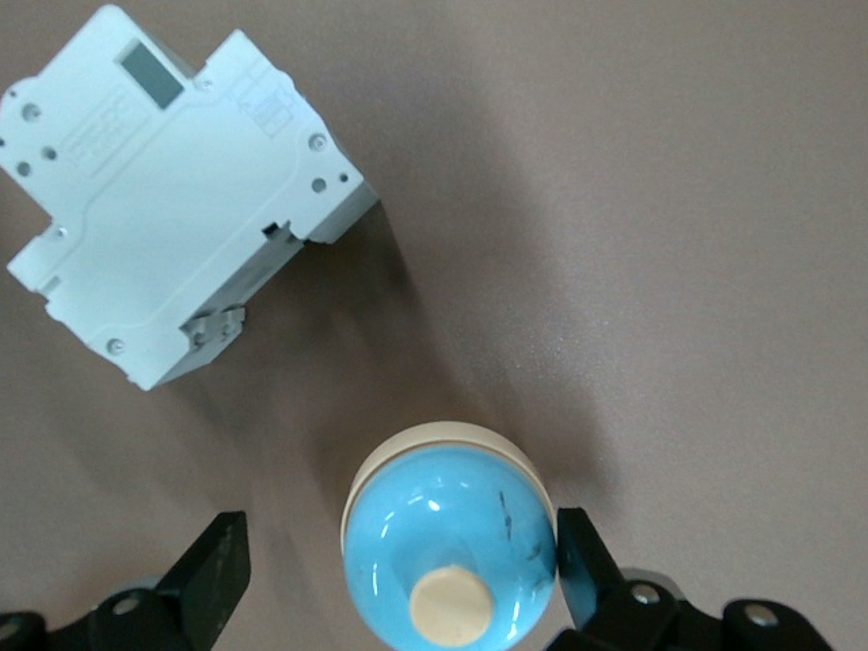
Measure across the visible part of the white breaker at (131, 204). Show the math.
Physical span ≈ 7.4 cm
Endpoints: (41, 292), (273, 67)
Span in pixels = sqrt((273 - 41)^2 + (292 - 67)^2) = 323 px
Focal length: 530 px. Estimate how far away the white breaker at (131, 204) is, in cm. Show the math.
Depth = focal length * physical span / span in pixels = 530 * 7.4 / 323 = 12.1 cm
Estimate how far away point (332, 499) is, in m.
0.162
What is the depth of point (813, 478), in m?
0.161
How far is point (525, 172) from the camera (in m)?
0.150
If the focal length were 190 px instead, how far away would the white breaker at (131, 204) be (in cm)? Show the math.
Depth = focal length * physical span / span in pixels = 190 * 7.4 / 323 = 4.4 cm
